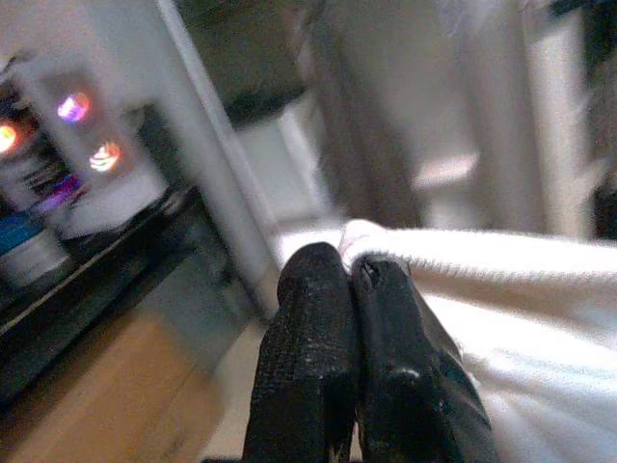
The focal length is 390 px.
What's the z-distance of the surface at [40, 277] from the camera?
90 centimetres
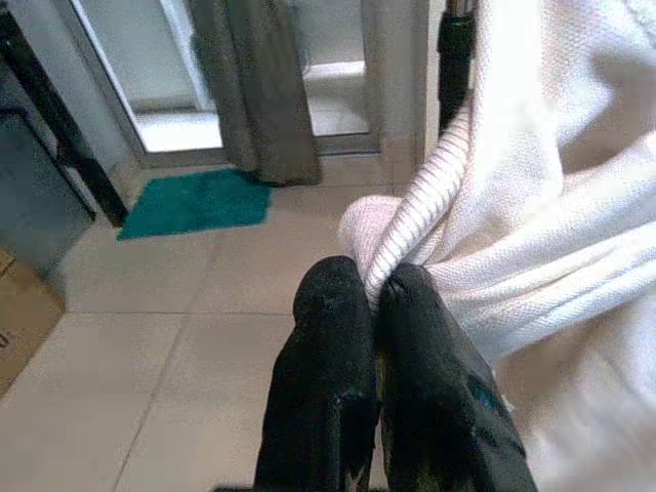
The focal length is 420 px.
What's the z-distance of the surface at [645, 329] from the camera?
11 centimetres
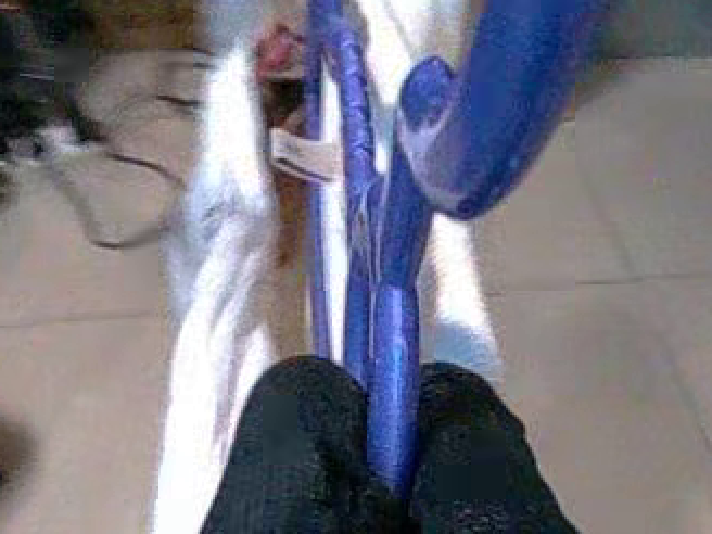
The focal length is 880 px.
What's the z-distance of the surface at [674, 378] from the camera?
106 centimetres
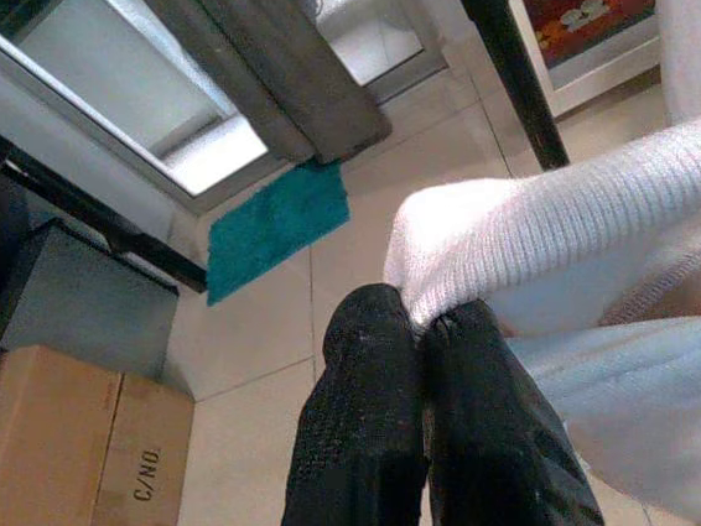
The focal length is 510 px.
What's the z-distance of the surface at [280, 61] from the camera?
104 centimetres
